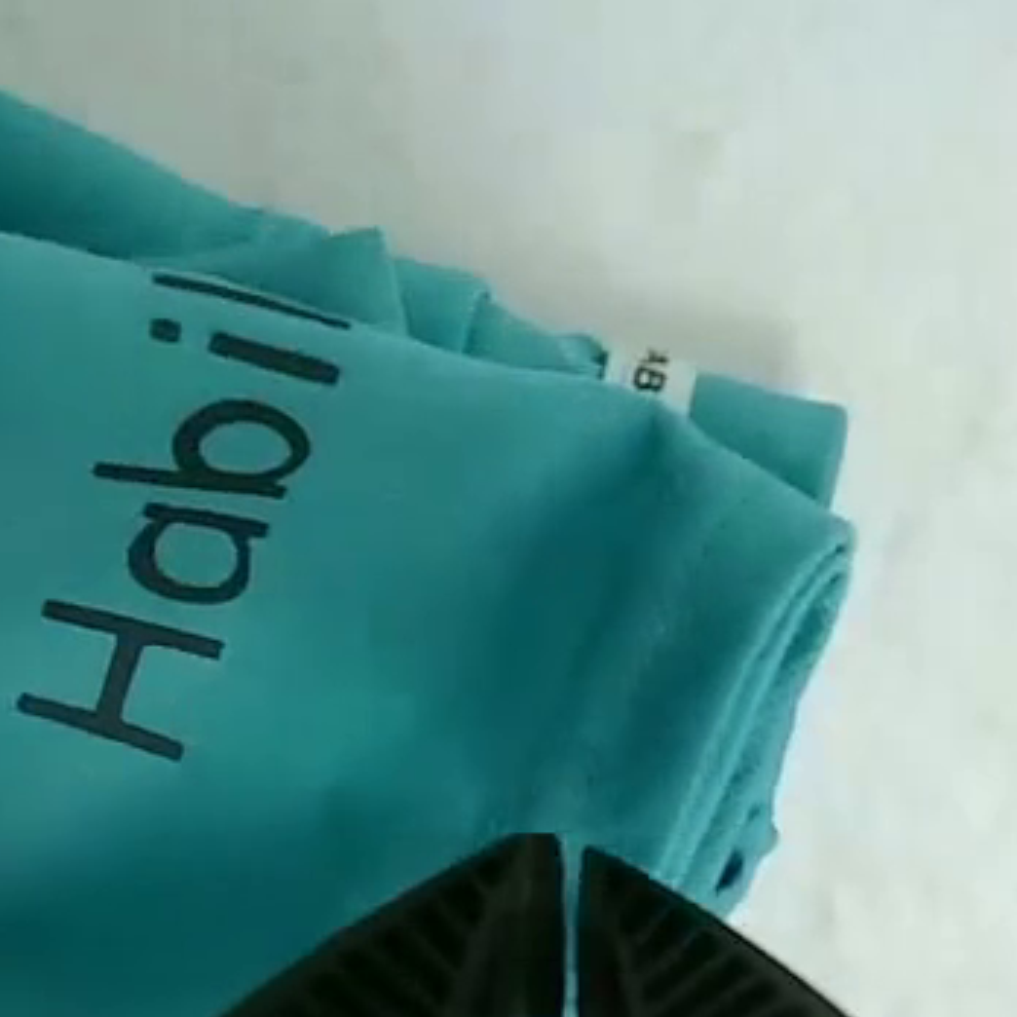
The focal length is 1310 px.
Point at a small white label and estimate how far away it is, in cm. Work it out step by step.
Pixel: (676, 384)
Edges: (608, 353), (694, 391)
Apparent size = sqrt((694 - 608)**2 + (391 - 353)**2) = 94 px
True size ~ 1.1 cm
Distance = focal length * true size / apparent size = 1310 * 1.1 / 94 = 15.3 cm
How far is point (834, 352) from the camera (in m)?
0.157
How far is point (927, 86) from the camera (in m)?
0.151
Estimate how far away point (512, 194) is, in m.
0.154
